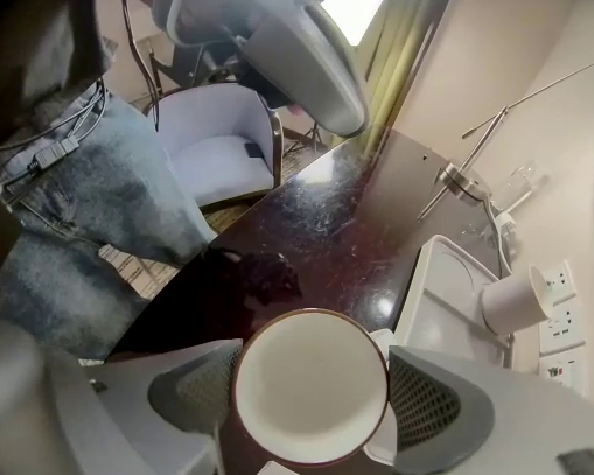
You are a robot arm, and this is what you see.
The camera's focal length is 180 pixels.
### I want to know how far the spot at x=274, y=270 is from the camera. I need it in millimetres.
213 millimetres

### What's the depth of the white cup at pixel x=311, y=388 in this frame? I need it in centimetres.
8 centimetres

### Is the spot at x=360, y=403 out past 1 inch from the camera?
yes

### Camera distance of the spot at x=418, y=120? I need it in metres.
0.86 metres

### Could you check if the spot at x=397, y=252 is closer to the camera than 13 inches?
yes

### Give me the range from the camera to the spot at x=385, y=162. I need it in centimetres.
40 centimetres

